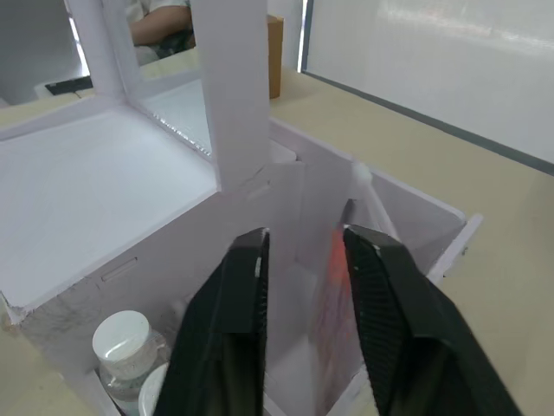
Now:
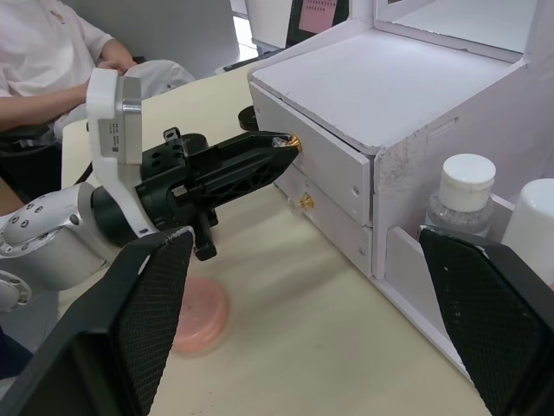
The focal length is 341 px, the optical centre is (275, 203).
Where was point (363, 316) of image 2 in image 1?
out of view
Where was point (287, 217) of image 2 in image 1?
hidden
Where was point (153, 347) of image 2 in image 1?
on the gripper
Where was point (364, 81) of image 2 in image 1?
[69, 189]
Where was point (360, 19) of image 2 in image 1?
[108, 94]
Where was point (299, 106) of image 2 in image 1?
out of view
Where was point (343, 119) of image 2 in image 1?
[7, 253]
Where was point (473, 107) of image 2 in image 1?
[158, 242]
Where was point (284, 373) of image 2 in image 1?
out of view
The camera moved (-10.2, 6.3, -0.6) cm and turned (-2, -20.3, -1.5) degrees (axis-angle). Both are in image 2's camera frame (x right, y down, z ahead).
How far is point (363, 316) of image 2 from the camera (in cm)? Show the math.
Same point in image 1: out of view, so can't triangulate
Depth: about 23.4 cm
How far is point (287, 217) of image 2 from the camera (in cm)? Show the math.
Same point in image 1: hidden, so can't triangulate
Depth: about 31.7 cm
